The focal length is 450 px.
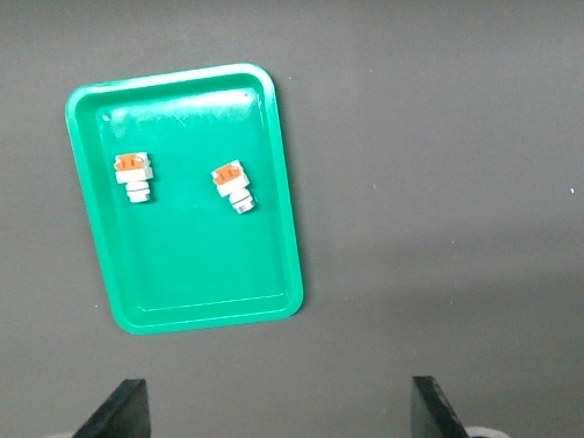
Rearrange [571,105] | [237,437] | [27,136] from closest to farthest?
[571,105] → [27,136] → [237,437]

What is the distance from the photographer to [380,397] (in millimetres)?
649

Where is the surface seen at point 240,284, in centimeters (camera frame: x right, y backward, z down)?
(-7.1, -62.7, 9.1)

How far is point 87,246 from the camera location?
0.633m

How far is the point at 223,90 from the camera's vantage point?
1.915 ft

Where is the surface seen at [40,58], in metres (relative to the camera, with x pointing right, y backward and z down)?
(-0.320, -0.590, -0.204)

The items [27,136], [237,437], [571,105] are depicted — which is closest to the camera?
[571,105]

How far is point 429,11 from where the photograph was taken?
0.552m

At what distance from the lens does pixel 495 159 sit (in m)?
0.579

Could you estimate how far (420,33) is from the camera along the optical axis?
0.557 metres

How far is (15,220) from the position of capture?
2.072 ft

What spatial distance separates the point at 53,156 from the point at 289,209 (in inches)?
12.75

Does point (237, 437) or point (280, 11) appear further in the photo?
point (237, 437)

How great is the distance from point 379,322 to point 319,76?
342 millimetres

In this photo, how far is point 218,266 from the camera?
0.625 metres

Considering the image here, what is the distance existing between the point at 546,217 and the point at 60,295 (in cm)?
68.3

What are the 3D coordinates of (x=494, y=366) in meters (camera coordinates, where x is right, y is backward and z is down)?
(0.293, -0.630, 0.214)

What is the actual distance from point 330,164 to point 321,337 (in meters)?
0.245

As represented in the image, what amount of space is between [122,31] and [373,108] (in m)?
0.329

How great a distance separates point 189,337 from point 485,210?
17.68 inches

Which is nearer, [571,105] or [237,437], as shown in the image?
[571,105]

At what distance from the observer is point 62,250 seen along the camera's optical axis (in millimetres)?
636

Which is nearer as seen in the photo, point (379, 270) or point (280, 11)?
point (280, 11)
